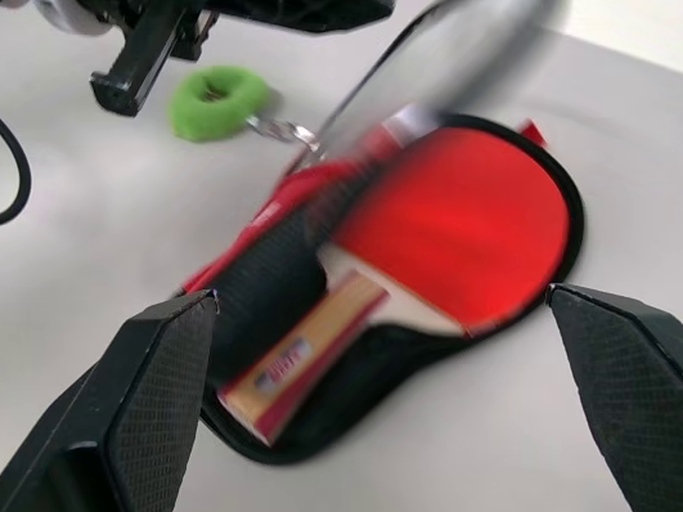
Estimate how far from the lens the surface at x=246, y=389 is. -> Somewhere near 24 cm.
Estimate the distance between the camera and the surface at x=124, y=481. -> I'd say 6 cm.
So how far is the surface at x=266, y=95 from the surface at x=327, y=443? -> Close to 25 cm.
Work out how far the surface at x=327, y=443 is from the camera's viewpoint. -> 24 cm, roughly.
